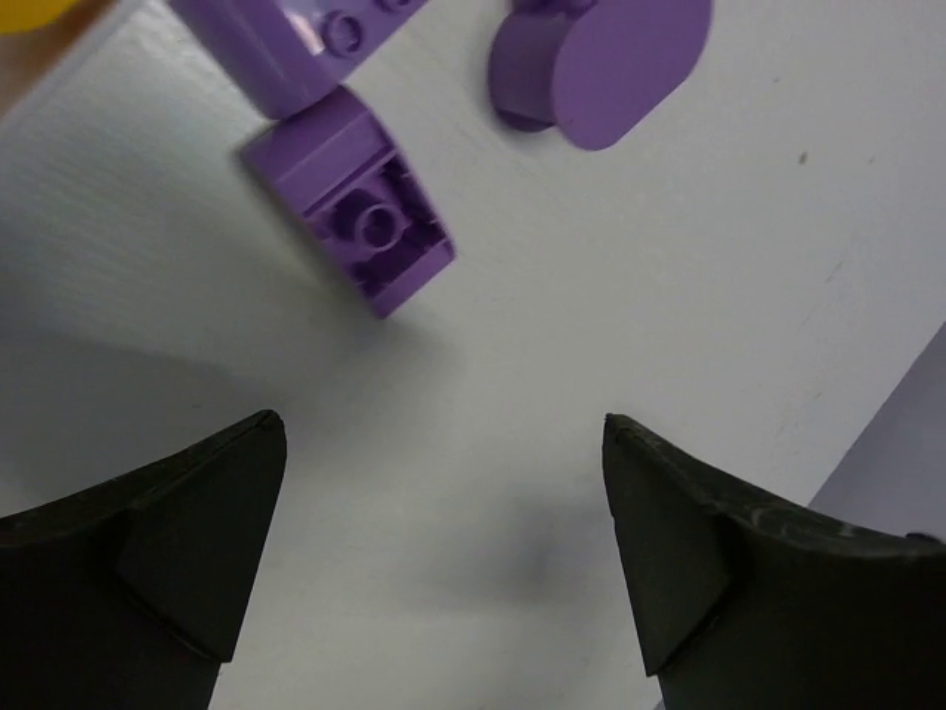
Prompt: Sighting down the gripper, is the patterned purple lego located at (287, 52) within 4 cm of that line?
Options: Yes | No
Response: No

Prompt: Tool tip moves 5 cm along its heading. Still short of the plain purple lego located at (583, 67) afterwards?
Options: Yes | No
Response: Yes

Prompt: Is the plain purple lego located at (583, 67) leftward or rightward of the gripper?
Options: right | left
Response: right

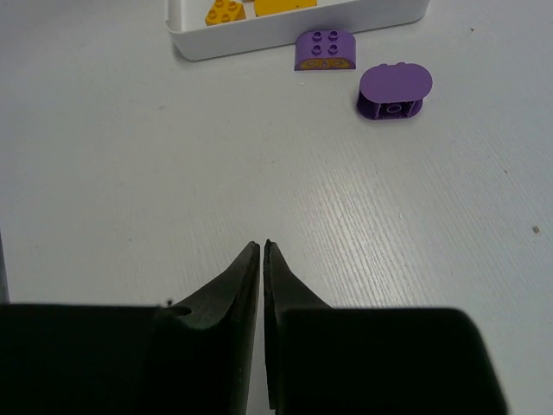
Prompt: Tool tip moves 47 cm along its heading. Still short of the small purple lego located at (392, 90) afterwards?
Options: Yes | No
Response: No

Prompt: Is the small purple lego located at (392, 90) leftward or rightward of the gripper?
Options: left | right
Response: right

